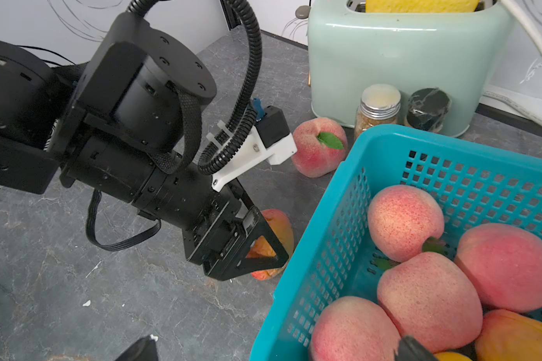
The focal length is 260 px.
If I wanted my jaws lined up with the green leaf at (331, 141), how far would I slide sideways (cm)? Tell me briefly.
I'd say 6.8 centimeters to the right.

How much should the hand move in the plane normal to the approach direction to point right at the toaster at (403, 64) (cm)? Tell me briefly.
Correction is 14.5 centimeters to the right and 6.0 centimeters up.

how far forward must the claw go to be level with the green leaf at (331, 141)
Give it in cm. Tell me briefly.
25.2 centimeters.

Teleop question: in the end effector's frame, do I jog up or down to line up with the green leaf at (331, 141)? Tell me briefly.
Move the gripper down.

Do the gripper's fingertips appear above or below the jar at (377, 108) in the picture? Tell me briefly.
The gripper's fingertips appear below the jar at (377, 108) in the picture.

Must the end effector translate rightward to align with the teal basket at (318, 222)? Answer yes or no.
Yes

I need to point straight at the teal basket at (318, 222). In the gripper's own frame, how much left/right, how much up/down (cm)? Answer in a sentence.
The gripper should go 3.6 centimeters to the right and 5.2 centimeters down.

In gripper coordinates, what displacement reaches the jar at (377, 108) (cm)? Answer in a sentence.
The gripper should go 10.7 centimeters to the right, 2.2 centimeters up and 22.1 centimeters forward.

